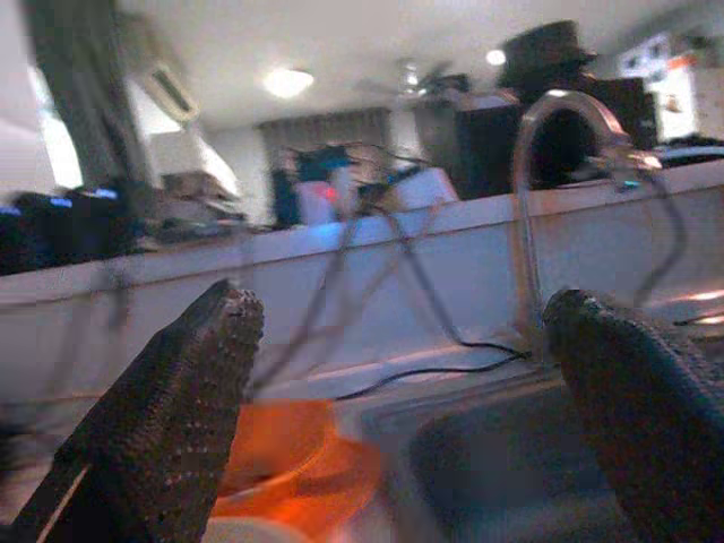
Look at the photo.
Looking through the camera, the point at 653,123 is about 68.1 cm away.
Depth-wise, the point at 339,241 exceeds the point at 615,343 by 49.0 cm.
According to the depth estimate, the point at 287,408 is 44.9 cm from the camera.
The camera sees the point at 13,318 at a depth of 53.7 cm.
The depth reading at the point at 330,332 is 58.8 cm.
